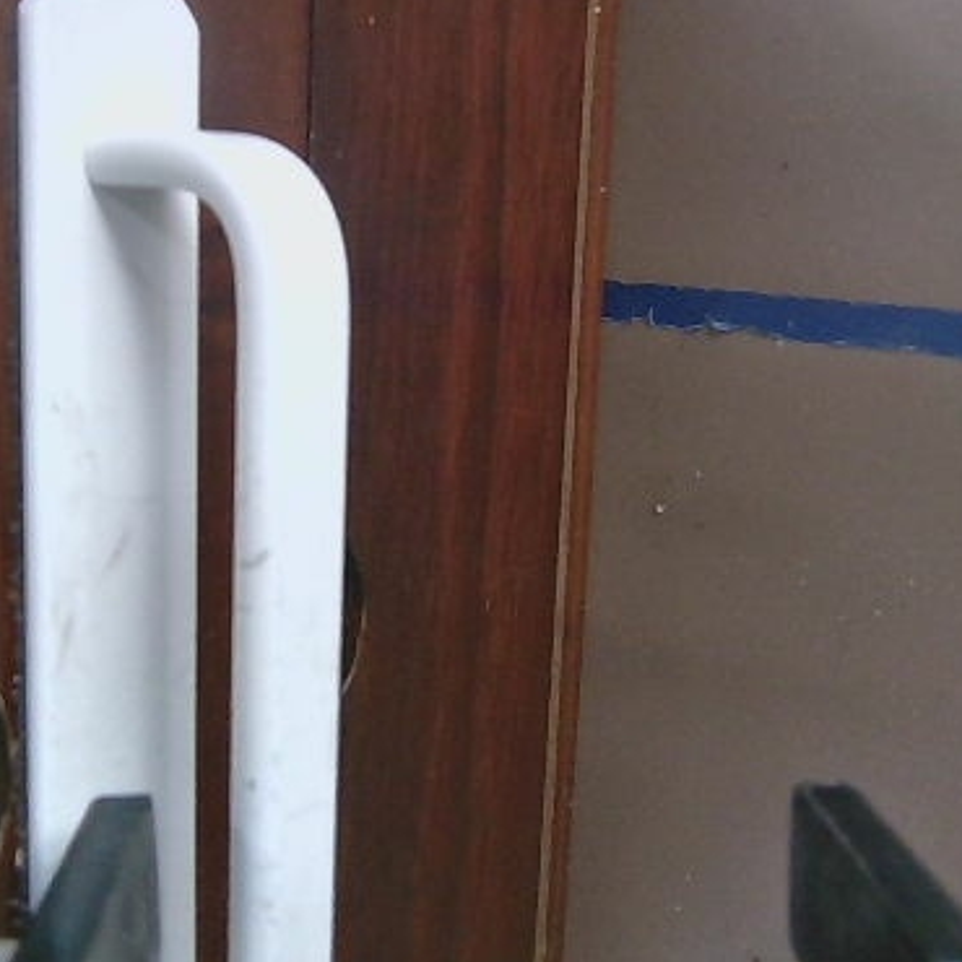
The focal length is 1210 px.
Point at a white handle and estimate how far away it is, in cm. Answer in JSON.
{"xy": [115, 152], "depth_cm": 14.5}
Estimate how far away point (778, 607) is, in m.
0.272
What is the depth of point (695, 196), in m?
0.275
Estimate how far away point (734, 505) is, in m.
0.276
